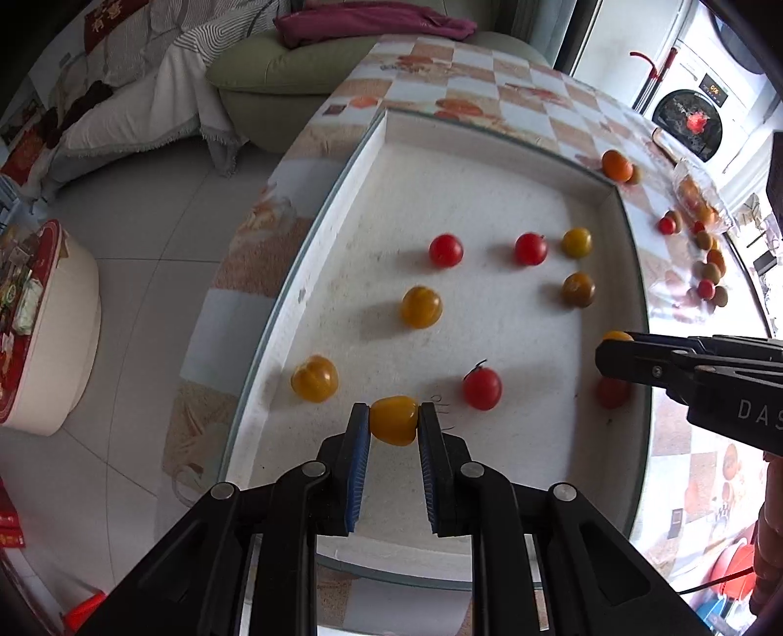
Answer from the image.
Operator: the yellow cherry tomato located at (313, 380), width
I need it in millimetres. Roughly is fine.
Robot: 22 millimeters
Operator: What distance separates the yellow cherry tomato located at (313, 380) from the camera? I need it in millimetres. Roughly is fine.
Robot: 134 millimeters
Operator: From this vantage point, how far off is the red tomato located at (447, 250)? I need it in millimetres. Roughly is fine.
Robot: 163 millimeters
